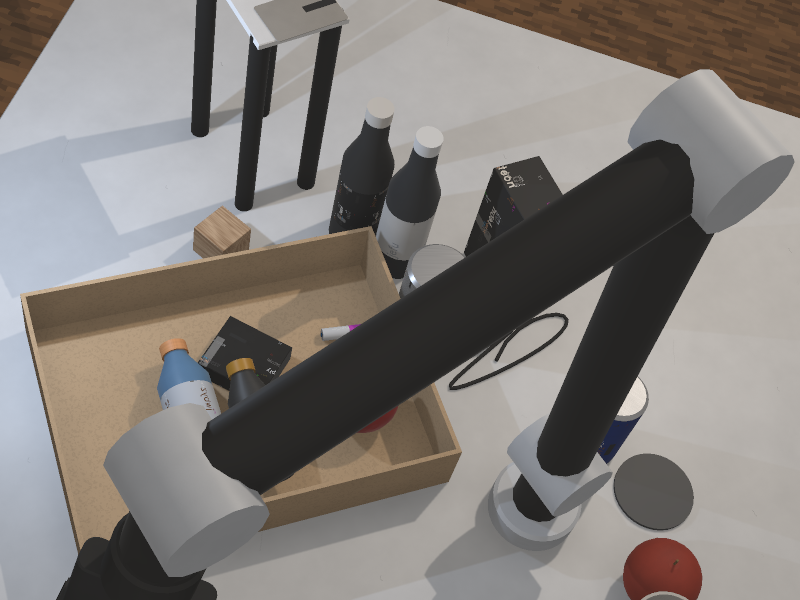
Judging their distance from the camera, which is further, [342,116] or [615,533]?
[342,116]

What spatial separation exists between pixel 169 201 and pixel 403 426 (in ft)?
1.32

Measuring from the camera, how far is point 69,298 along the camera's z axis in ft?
4.65

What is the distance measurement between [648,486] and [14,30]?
68.82 inches

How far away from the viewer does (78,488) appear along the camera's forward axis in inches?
53.44

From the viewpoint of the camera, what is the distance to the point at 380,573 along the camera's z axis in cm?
136.4

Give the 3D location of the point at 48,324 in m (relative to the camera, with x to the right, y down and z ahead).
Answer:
(-0.391, 0.027, 1.447)

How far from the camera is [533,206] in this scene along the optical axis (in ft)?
4.74

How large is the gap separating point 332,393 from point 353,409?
0.056 feet

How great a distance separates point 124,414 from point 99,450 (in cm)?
5.0

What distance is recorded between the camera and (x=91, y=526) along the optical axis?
1.34 m

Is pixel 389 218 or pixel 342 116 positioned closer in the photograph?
pixel 389 218

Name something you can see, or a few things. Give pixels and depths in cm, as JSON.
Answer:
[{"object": "block", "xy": [221, 234], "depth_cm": 150.6}, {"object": "coaster", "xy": [653, 491], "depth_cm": 146.4}]

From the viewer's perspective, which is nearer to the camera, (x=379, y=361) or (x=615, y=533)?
(x=379, y=361)

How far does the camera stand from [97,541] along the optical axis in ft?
2.97

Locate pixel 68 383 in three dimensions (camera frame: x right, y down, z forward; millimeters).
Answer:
(-362, 91, 1420)

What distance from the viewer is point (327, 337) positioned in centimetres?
149.3

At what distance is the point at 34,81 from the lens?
1.64 m
